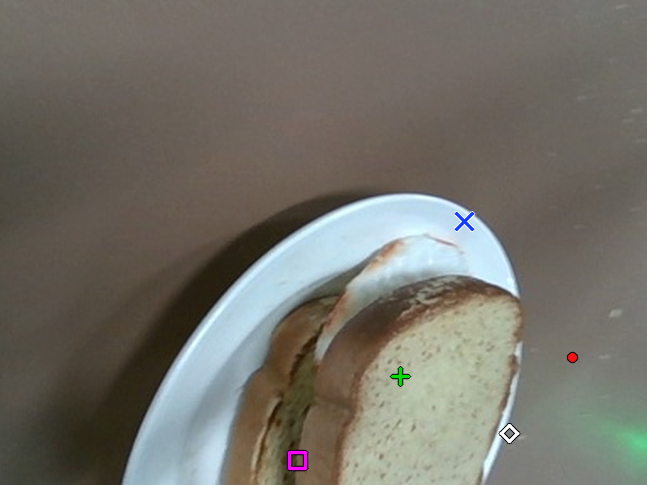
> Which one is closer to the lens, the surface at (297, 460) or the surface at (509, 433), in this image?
the surface at (297, 460)
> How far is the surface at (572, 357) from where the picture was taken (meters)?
0.457 m
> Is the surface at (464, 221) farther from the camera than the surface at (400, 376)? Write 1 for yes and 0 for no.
1
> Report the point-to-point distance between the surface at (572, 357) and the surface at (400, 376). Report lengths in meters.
0.279 m
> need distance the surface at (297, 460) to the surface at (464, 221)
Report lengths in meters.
0.125 m
